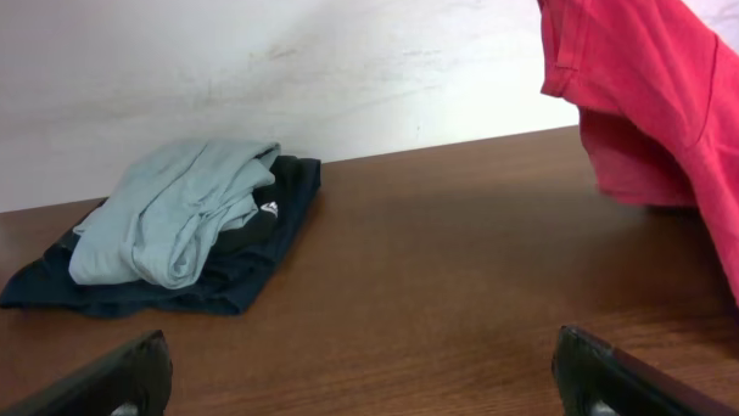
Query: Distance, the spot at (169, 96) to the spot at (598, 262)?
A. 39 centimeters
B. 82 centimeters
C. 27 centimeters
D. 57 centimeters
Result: D.
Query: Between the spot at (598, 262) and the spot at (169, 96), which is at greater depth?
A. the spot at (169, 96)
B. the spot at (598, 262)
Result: A.
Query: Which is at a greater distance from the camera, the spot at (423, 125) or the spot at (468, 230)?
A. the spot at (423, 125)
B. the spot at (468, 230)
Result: A.
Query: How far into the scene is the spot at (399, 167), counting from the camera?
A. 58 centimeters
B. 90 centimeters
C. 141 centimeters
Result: A.
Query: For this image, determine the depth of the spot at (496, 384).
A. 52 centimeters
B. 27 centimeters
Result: B.
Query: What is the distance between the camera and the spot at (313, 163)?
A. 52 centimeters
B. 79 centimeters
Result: A.
